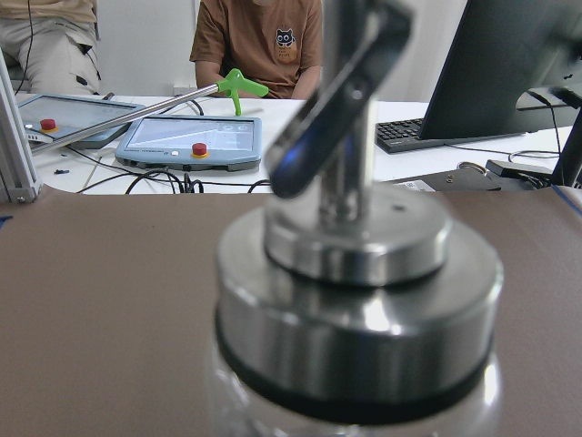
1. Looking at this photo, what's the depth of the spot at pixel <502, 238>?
56.4 centimeters.
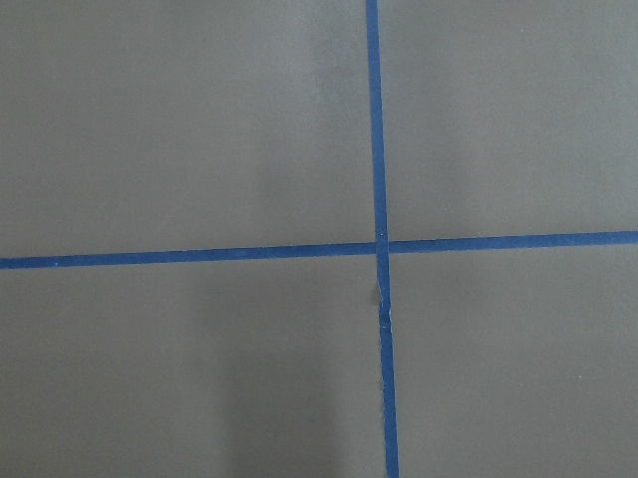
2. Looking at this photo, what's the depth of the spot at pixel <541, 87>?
38.8 centimeters.
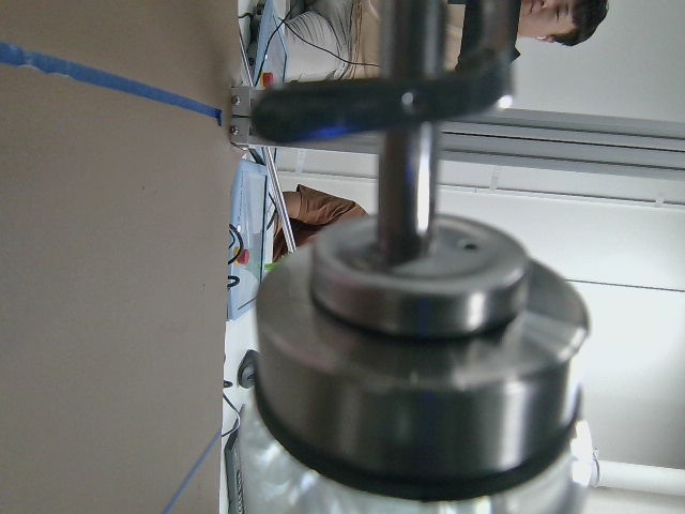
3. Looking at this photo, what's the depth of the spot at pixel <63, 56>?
28.5 centimeters.
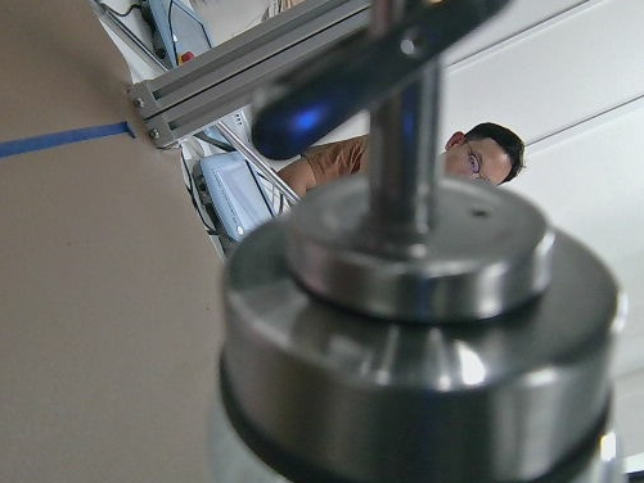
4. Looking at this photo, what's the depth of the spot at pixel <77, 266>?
41.6 centimeters.
